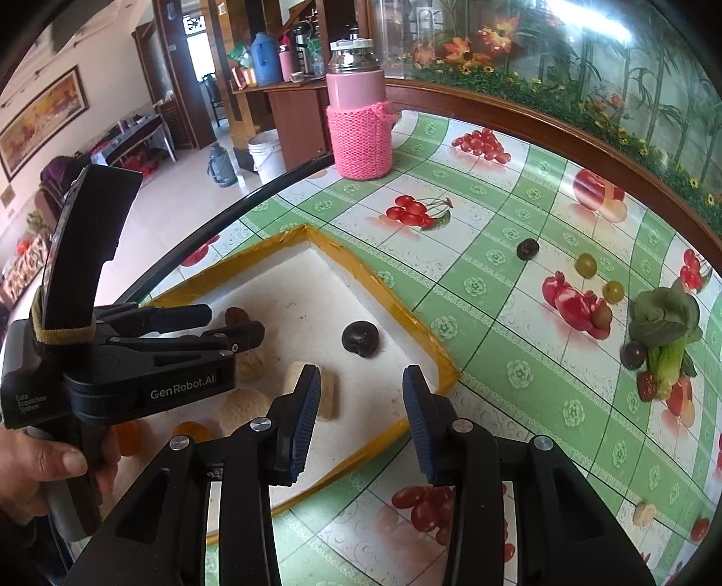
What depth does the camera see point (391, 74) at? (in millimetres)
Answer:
It's roughly 928 mm from the lens.
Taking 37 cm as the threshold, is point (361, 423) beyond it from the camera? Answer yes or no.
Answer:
no
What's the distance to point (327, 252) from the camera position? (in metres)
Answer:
Approximately 0.229 m.
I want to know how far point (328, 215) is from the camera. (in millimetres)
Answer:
Roughly 298 mm.
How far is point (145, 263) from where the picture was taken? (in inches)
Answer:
58.4 in or so.
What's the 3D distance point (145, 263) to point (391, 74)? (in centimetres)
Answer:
Looks like 186.5 cm.
